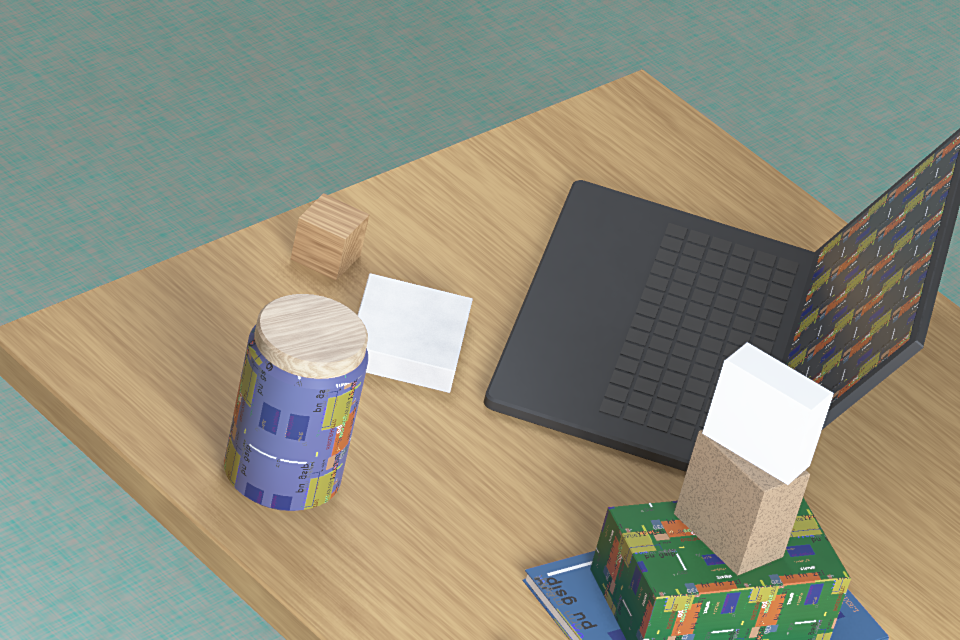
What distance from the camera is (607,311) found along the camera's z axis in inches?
113.89

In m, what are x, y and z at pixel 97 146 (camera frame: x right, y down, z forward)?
(-0.415, -0.188, 3.981)

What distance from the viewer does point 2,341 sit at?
2.74 m

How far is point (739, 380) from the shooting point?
2.53 metres

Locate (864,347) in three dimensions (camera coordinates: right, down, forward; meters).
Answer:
(0.287, 0.021, 2.738)

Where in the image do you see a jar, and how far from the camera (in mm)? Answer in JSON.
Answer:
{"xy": [297, 402], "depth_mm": 2583}

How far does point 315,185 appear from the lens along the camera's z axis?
4003 millimetres

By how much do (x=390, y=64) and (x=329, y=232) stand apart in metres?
1.38

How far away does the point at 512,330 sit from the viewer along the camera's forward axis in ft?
9.36

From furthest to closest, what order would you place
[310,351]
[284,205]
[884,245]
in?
[284,205], [884,245], [310,351]

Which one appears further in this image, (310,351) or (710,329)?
(710,329)

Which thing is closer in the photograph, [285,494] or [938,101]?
[285,494]

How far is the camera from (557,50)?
430.1cm

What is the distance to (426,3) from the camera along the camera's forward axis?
4.33 meters

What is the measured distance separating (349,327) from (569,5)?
182.8 centimetres

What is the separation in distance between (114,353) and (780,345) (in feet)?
1.75

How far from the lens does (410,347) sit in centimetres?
279.3

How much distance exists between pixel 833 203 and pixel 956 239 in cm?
14.5
